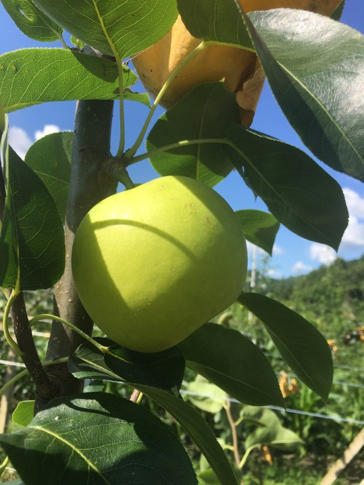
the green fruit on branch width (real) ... 7.9 cm.
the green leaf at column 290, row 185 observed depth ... 38.9 cm.
